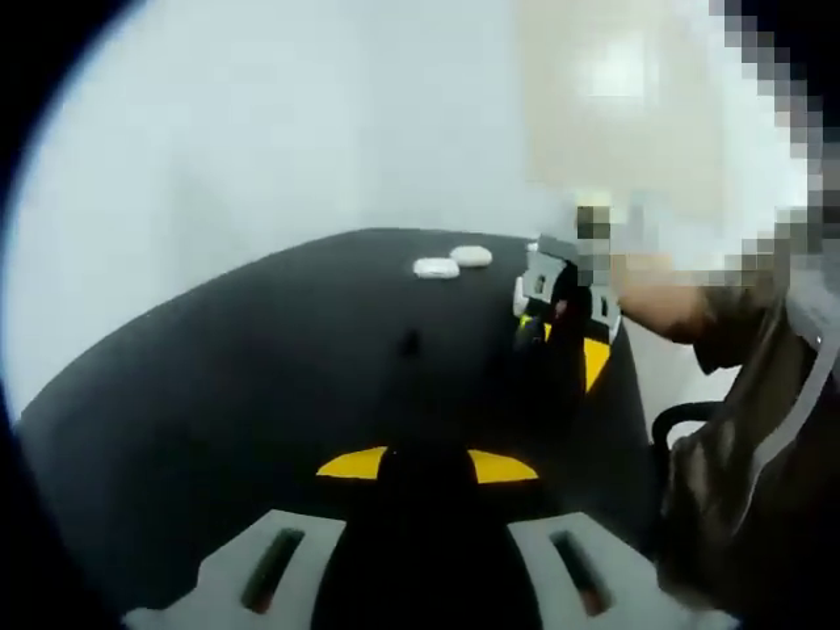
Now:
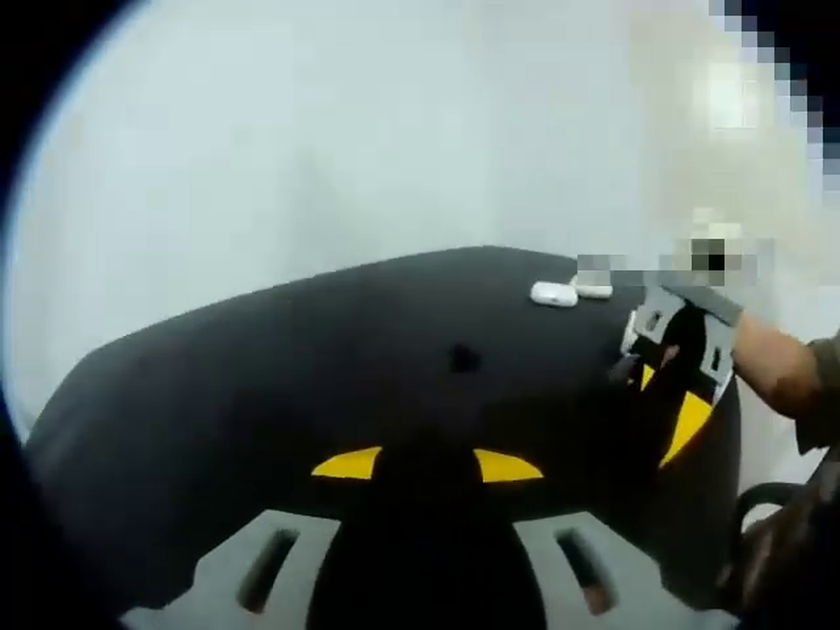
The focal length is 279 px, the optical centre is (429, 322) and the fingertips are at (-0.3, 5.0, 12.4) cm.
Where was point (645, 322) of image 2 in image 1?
[532, 286]
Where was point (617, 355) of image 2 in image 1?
[514, 317]
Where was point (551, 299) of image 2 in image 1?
[435, 273]
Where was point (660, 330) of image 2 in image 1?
[548, 290]
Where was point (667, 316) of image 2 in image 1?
[552, 278]
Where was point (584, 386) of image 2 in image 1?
[494, 351]
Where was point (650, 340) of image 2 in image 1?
[541, 301]
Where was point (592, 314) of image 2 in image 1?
[479, 283]
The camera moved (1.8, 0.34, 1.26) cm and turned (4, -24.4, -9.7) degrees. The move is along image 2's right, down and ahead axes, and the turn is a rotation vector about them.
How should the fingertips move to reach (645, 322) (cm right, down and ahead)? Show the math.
In image 1: (532, 286)
Lens distortion: too large to triangulate
Depth ≈ 14.5 cm
Right of the camera ≈ 14.4 cm
Down from the camera ≈ 0.0 cm
From the fingertips = (right, down, depth) − fingertips = (14.4, 0.0, 14.5) − (-0.3, 5.0, 12.4) = (14.7, -5.0, 2.1) cm
Would closing now pinch that exact spot? no
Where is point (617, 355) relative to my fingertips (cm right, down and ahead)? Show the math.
In image 1: (514, 317)
Lens distortion: too large to triangulate
Depth ≈ 20.1 cm
Right of the camera ≈ 16.4 cm
Down from the camera ≈ 2.8 cm
From the fingertips = (right, down, depth) − fingertips = (16.4, 2.8, 20.1) − (-0.3, 5.0, 12.4) = (16.7, -2.2, 7.7) cm
Would closing now pinch that exact spot? no
